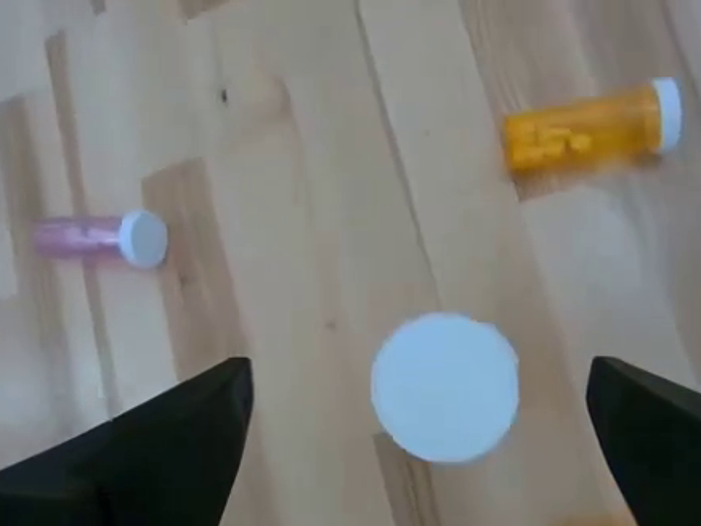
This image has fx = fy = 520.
> Which of the orange bottle located at (618, 127) or the white cap located at (443, 371) survives longer if the picture is cropped upward from its bottom?
The orange bottle.
> For the pink bottle located at (127, 238) to be kept by the crop, which half of the frame should be trimmed off, right or left?
Right.
> Sliding the white cap located at (443, 371) straight sideways in the image until it meets the pink bottle located at (127, 238), which direction would it travel: right or left?
Left.
> To shift a zoomed-in viewing window from the orange bottle located at (618, 127) over to the white cap located at (443, 371), would the window move left or right?
Left.
> A scanner reads this picture one horizontal line at a time, beginning with the top line. Which of the orange bottle located at (618, 127) or the pink bottle located at (127, 238) does it reach first?
The orange bottle.
